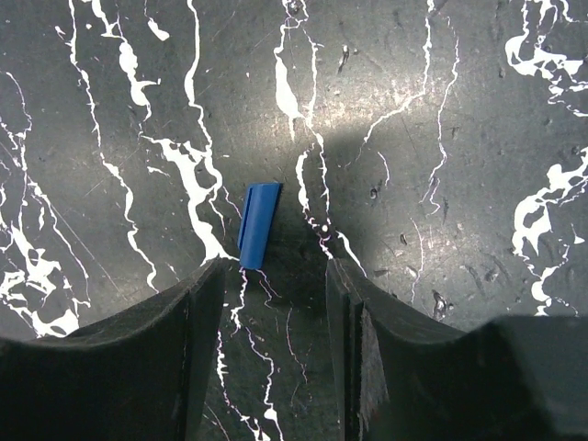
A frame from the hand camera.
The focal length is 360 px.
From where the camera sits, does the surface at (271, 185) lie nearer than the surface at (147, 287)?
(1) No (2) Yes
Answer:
2
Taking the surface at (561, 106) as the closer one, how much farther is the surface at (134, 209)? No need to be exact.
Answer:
0.03 m
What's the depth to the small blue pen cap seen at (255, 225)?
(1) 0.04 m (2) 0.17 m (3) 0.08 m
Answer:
2
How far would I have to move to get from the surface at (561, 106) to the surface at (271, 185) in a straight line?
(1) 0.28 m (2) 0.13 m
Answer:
2
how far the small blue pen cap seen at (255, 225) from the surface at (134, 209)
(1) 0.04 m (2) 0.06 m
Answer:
2
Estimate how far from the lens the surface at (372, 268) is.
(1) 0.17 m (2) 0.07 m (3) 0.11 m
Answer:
1
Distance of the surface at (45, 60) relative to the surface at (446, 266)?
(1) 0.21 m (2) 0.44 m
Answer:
1
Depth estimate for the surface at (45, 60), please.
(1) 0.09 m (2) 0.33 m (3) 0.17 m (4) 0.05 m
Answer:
3
